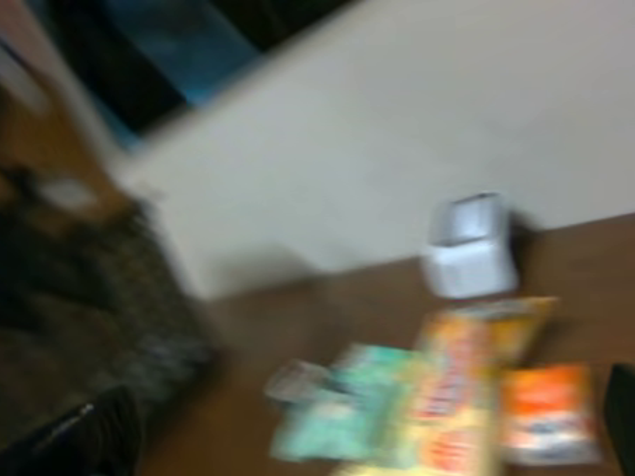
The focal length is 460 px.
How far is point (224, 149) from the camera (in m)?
0.820
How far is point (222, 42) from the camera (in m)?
0.748
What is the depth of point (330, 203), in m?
0.770
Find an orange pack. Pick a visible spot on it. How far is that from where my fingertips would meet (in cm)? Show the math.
Where the fingertips would meet: pixel (360, 416), depth ≈ 9.5 cm
Orange pack: pixel (548, 403), depth ≈ 31.0 cm
Forward = object depth − fingertip depth = 31.0 − 9.5 = 21.5 cm
Right of the fingertips ≈ 12.8 cm
Down from the fingertips ≈ 7.1 cm
Total distance = √(forward² + right² + down²) = √(21.5² + 12.8² + 7.1²) = 26.0 cm
